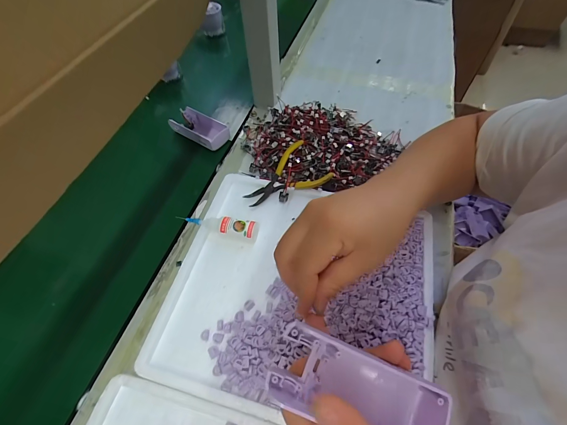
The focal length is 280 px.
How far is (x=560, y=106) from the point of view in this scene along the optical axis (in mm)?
238

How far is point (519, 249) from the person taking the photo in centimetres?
20.3

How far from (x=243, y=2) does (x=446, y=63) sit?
3.210 feet

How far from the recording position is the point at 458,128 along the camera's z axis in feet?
1.07

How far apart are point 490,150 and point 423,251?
0.408ft

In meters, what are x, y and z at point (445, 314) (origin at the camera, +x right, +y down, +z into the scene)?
(0.160, 0.101, 0.276)

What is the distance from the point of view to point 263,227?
350mm

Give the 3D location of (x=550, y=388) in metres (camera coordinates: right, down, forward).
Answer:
(0.149, 0.098, 0.155)

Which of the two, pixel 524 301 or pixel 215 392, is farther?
pixel 215 392

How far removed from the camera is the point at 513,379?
168 mm

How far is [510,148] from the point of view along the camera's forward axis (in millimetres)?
263

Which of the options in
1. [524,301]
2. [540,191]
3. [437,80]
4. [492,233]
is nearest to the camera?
[524,301]

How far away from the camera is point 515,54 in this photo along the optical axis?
6.591 ft

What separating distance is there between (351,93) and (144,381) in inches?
20.53

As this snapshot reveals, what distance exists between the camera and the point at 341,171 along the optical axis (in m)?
0.38

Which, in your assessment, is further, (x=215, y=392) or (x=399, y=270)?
(x=399, y=270)

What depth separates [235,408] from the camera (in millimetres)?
247

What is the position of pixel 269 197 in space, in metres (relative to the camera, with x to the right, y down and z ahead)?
(-0.019, -0.020, 0.371)

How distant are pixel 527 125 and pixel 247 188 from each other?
0.30 meters

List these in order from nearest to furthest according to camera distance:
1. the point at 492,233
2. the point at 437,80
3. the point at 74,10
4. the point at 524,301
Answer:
the point at 524,301 → the point at 74,10 → the point at 492,233 → the point at 437,80

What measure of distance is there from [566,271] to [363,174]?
249 mm

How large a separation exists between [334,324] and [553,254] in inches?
7.03

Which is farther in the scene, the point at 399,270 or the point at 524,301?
the point at 399,270
